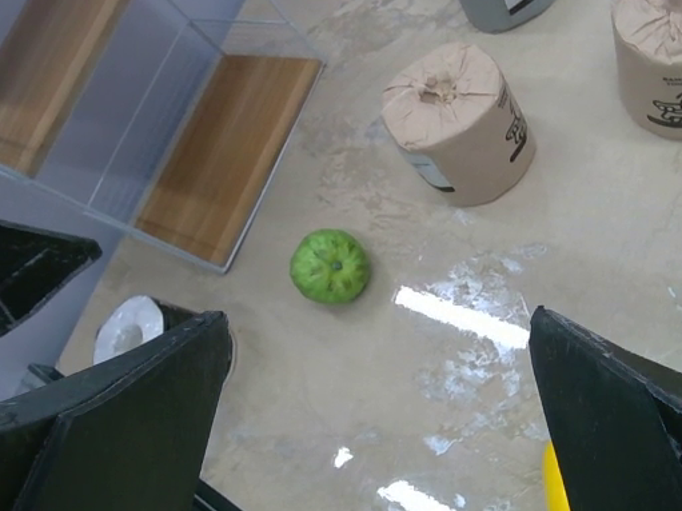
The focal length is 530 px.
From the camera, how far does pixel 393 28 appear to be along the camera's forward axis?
0.644 metres

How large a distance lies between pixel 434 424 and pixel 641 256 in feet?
0.732

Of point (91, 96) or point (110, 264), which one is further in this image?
point (110, 264)

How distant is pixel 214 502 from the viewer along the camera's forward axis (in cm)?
53.7

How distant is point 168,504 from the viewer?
11.3 cm

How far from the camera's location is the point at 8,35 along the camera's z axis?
567mm

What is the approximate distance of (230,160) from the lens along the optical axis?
0.689 m

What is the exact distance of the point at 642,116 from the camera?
425mm

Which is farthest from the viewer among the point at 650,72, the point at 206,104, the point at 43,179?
the point at 206,104

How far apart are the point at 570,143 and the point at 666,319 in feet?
0.599

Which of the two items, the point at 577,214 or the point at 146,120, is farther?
the point at 146,120

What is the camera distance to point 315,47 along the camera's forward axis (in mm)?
704

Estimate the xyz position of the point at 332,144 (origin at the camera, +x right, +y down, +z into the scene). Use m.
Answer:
(-0.009, -0.131, 0.626)

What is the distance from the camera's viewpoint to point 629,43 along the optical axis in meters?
0.361

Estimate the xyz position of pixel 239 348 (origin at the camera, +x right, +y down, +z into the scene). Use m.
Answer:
(-0.111, 0.103, 0.590)

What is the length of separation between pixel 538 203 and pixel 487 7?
0.218 metres

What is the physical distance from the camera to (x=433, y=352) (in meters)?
0.473

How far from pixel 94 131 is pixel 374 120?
1.275 ft

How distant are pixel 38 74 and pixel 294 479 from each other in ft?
1.455

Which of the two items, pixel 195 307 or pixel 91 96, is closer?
pixel 195 307

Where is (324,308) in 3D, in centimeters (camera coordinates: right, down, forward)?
(-1.6, 5.6, 55.0)

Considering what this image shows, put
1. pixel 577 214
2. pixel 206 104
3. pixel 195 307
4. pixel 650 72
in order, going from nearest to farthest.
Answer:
pixel 650 72 → pixel 577 214 → pixel 195 307 → pixel 206 104

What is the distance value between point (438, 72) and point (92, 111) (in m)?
0.498
